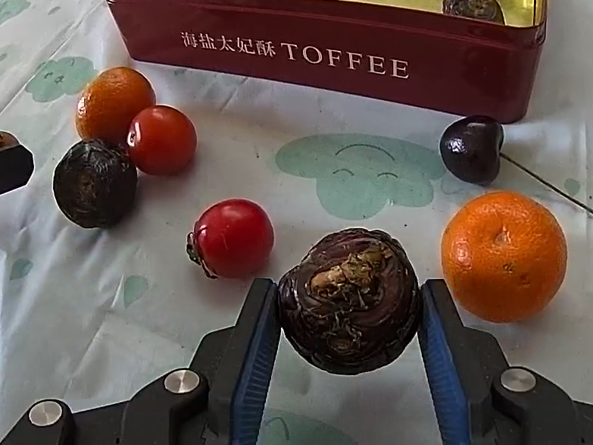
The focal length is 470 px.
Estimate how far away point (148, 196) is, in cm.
19.3
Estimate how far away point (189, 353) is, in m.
0.149
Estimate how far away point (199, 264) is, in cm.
16.8
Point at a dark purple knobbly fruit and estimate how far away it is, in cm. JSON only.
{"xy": [348, 311], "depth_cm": 10.5}
